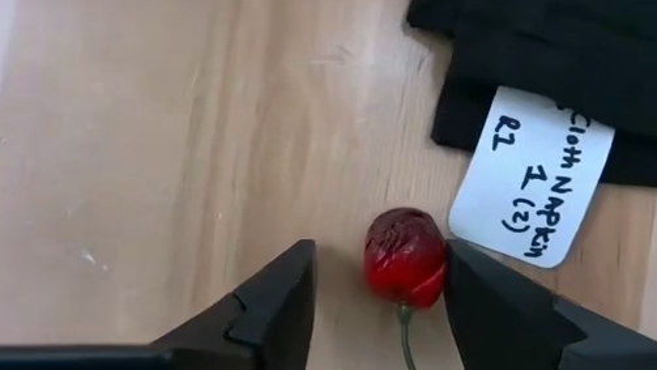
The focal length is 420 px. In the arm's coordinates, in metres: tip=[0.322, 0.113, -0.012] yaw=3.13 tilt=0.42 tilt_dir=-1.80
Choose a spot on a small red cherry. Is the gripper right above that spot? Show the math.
Small red cherry: at (404, 254)
Going straight down, the gripper lands at: (386, 261)
Gap right in the image ≈ 0.002 m
Gap up in the image ≈ 0.003 m
Image right, in the arm's axes = (cos(yaw), sin(yaw)) = (cos(3.13), sin(3.13)) = (-1.000, 0.012)
Image up, in the arm's axes = (-sin(yaw), cos(yaw)) = (-0.012, -1.000)
Move = gap right × image right + gap up × image up = 0.002 × (-1.000, 0.012) + 0.003 × (-0.012, -1.000) = (-0.002, -0.003) m
Goal = tip + move = (0.322, 0.113) + (-0.002, -0.003) = (0.320, 0.110) m
Distance to move = √((-0.002)² + (-0.003)²) = 0.004 m
Lined up (within 0.02 m)? 0.004 < 0.02, so yes
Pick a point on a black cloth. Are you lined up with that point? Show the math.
Black cloth: at (606, 39)
Going straight down, the gripper lands at: (386, 261)
Gap right in the image ≈ 0.059 m
Gap up in the image ≈ 0.058 m
Image right, in the arm's axes = (cos(yaw), sin(yaw)) = (cos(3.13), sin(3.13)) = (-1.000, 0.012)
Image up, in the arm's axes = (-sin(yaw), cos(yaw)) = (-0.012, -1.000)
Move = gap right × image right + gap up × image up = 0.059 × (-1.000, 0.012) + 0.058 × (-0.012, -1.000) = (-0.060, -0.057) m
Goal = tip + move = (0.322, 0.113) + (-0.060, -0.057) = (0.262, 0.056) m
Distance to move = √((-0.060)² + (-0.057)²) = 0.083 m
Lined up (within 0.02 m)? 0.083 ≥ 0.02, so no
